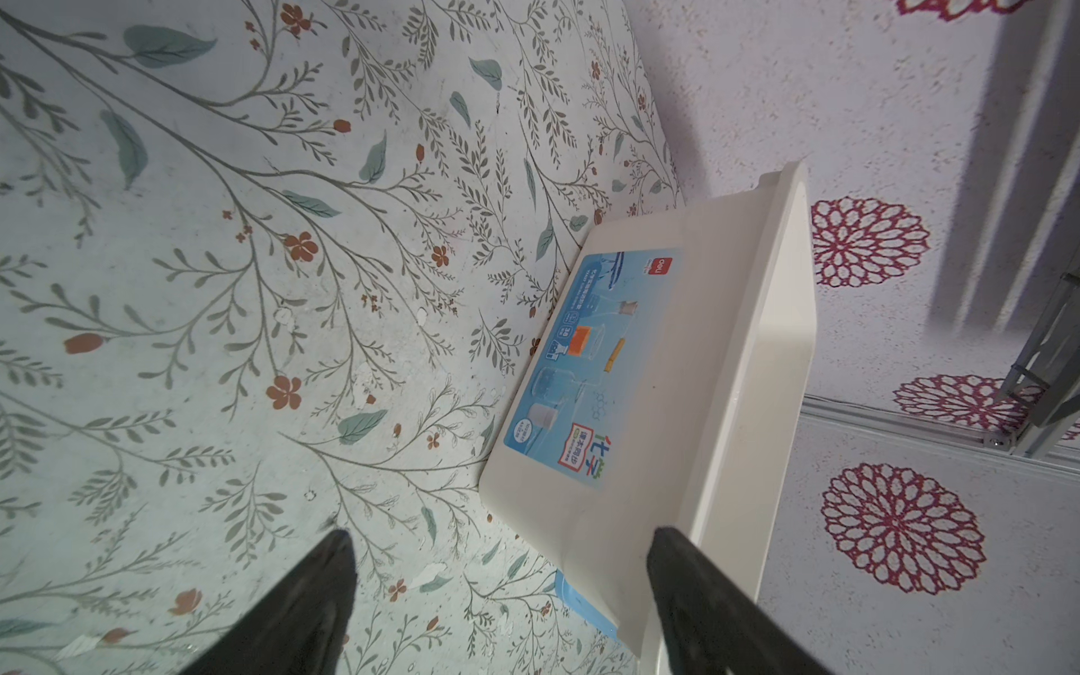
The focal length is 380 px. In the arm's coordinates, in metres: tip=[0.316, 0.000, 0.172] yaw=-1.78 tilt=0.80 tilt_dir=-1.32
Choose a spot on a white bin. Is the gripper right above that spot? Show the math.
White bin: pixel (647, 434)
Spot straight below the gripper: (302, 396)
Offset right in the image ≈ 0.158 m
Offset up in the image ≈ -0.027 m
Image right, in the arm's axes = (cos(yaw), sin(yaw)) = (cos(-1.78), sin(-1.78)) = (-0.208, -0.978)
Image up, in the arm's axes = (-sin(yaw), cos(yaw)) = (0.978, -0.208)
Move = offset right × image right + offset up × image up = 0.158 × (-0.208, -0.978) + (-0.027) × (0.978, -0.208) = (-0.059, -0.149) m
Target = tip + move = (0.316, 0.000) + (-0.059, -0.149) = (0.257, -0.149) m
Distance to move = √((-0.059)² + (-0.149)²) = 0.160 m
Lined up (within 0.02 m)? 0.160 ≥ 0.02, so no
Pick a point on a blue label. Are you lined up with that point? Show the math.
Blue label: pixel (575, 401)
Spot straight below the gripper: (302, 396)
Offset right in the image ≈ 0.166 m
Offset up in the image ≈ -0.023 m
Image right, in the arm's axes = (cos(yaw), sin(yaw)) = (cos(-1.78), sin(-1.78)) = (-0.208, -0.978)
Image up, in the arm's axes = (-sin(yaw), cos(yaw)) = (0.978, -0.208)
Move = offset right × image right + offset up × image up = 0.166 × (-0.208, -0.978) + (-0.023) × (0.978, -0.208) = (-0.057, -0.158) m
Target = tip + move = (0.316, 0.000) + (-0.057, -0.158) = (0.259, -0.158) m
Distance to move = √((-0.057)² + (-0.158)²) = 0.168 m
Lined up (within 0.02 m)? 0.168 ≥ 0.02, so no
